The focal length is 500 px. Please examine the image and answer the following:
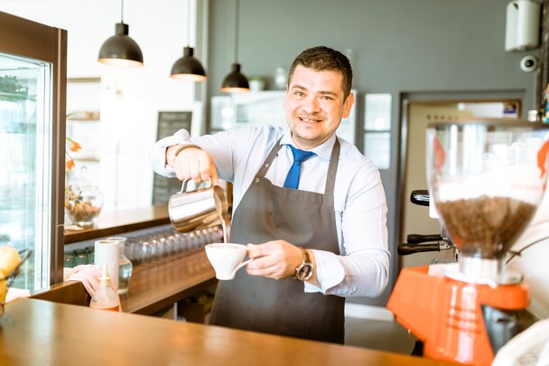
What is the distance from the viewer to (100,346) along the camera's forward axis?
39.9 inches

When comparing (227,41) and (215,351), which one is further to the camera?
(227,41)

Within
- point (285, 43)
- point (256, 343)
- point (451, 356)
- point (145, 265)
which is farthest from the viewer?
point (285, 43)

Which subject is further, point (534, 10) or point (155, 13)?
point (155, 13)

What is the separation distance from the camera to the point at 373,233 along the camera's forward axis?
1.69m

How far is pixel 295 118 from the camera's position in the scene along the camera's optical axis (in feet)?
5.88

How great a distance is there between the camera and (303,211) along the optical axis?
1.83 metres

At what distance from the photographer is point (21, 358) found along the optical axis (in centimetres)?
98

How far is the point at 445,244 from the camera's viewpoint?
167 centimetres

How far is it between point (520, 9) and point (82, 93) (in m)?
5.06

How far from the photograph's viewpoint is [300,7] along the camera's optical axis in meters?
5.27

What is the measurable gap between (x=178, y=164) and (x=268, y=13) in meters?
4.27

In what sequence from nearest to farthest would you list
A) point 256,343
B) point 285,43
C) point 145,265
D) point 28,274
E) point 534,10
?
point 256,343 → point 28,274 → point 145,265 → point 534,10 → point 285,43

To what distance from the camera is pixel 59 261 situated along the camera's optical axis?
1.61 meters

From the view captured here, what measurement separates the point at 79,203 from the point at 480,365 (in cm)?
275

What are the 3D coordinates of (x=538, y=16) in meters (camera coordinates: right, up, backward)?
(2.31, 1.46, -4.41)

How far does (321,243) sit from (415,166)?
3.92 meters

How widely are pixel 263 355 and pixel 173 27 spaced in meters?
5.10

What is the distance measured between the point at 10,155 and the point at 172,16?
432 centimetres

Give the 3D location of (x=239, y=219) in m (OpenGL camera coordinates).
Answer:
(-0.13, -0.14, -1.94)

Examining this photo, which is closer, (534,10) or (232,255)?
(232,255)

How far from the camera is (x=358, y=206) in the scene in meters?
1.76

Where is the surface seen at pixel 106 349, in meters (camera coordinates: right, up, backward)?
(-0.33, -0.33, -1.00)
